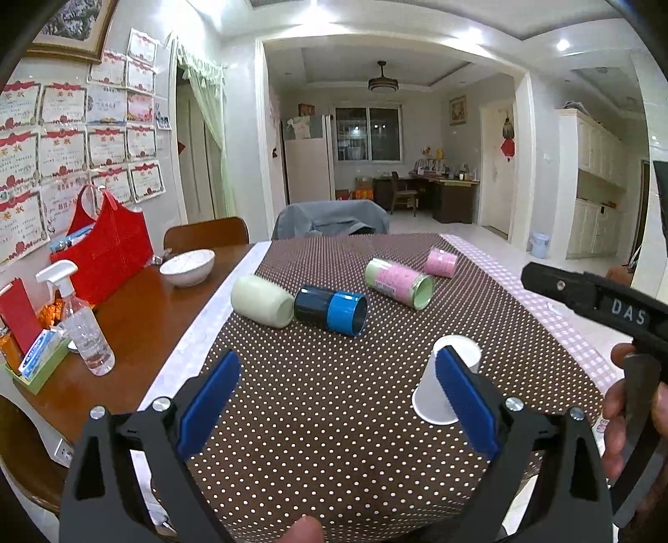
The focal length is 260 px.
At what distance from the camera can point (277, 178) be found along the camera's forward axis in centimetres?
291.4

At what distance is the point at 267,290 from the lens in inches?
16.50

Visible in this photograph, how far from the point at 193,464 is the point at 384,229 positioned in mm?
1077

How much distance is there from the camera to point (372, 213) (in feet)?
3.599

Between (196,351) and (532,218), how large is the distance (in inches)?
139.19

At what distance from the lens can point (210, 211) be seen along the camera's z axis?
2208mm

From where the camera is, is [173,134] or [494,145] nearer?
[173,134]

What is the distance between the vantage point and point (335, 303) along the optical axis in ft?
1.273

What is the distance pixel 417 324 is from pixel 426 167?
202.07 inches

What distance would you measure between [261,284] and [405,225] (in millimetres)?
3529

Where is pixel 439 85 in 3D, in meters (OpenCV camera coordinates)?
(1.907, -3.560, 3.408)

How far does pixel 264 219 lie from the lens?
2424mm

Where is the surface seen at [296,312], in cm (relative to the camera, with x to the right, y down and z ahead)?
(-6.4, 5.4, 41.9)

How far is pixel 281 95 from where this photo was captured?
10.506 feet

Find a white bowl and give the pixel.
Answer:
(187,267)

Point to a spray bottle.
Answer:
(82, 322)

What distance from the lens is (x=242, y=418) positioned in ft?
0.865

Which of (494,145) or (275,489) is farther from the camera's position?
(494,145)

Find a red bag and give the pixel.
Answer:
(107, 251)

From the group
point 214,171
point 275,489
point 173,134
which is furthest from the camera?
point 214,171
